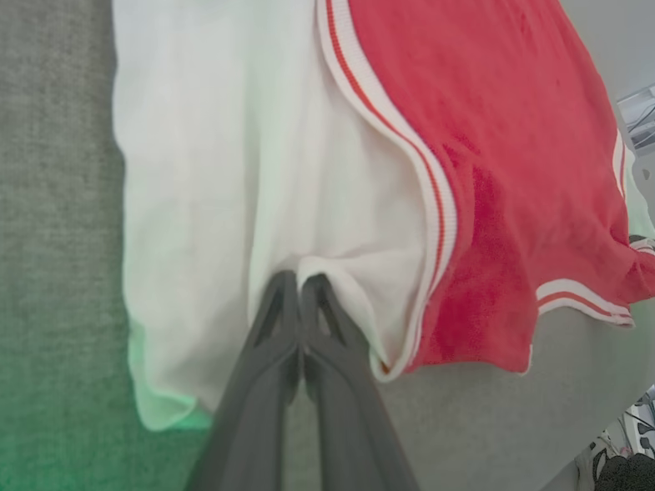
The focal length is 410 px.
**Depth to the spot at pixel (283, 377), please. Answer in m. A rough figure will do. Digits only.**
0.07

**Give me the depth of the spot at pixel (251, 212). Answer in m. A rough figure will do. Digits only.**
0.10

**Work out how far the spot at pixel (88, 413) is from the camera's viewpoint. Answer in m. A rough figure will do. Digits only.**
0.08

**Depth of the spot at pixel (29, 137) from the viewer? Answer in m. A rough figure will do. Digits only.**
0.07

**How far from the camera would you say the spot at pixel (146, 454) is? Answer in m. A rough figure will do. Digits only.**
0.08

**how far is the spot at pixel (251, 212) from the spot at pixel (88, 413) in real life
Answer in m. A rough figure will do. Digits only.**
0.05

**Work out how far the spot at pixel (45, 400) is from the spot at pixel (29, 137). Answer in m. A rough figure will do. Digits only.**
0.05

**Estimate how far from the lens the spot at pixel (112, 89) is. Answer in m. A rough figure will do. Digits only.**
0.08

